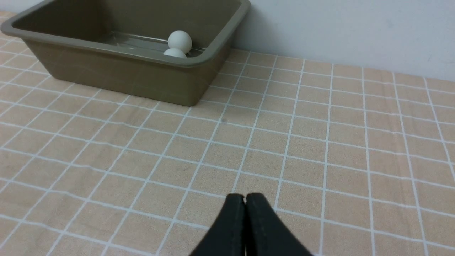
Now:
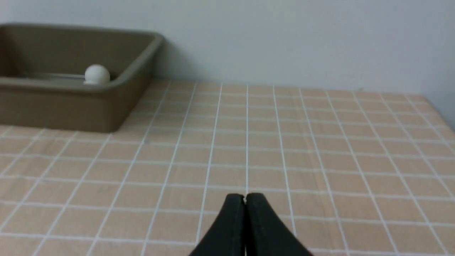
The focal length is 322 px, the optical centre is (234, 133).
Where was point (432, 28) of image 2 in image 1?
out of view
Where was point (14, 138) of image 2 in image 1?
[102, 102]
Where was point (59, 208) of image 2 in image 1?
[141, 182]
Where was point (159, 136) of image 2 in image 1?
[236, 116]
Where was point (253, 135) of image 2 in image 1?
[335, 126]
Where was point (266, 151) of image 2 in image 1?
[348, 148]
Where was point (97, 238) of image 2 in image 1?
[175, 220]
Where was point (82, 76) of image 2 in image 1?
[165, 41]
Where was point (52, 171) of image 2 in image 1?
[136, 142]
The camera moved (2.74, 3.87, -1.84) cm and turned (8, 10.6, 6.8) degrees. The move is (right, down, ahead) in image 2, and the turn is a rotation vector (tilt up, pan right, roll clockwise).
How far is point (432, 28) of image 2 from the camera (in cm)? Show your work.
In image 1: out of view, so can't triangulate
Depth ≈ 52.8 cm
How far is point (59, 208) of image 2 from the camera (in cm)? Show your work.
In image 1: (141, 182)
Lens distortion: small
Corrected for the turn = (141, 182) rotated by (-8, -10.6, -6.8) degrees = (78, 251)
Parallax in y = 251 - 208 = 43 px
Pixels from centre = 251 - 133 = 118 px
Depth = (focal length * move down - pixels from centre * move ahead) / parallax = (322 * 3.87 - 118 * (-1.84)) / 43 = (1246.14 - (-217.12)) / 43 = 1463.26 / 43 = 34.0 cm
